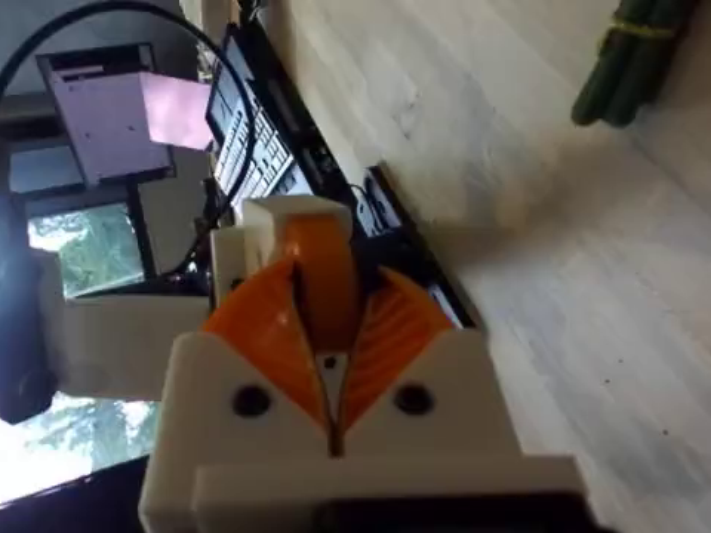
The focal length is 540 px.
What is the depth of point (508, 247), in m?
0.366
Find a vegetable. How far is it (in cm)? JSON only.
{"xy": [634, 67], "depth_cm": 23.7}
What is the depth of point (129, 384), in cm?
30.9
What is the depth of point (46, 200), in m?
3.187
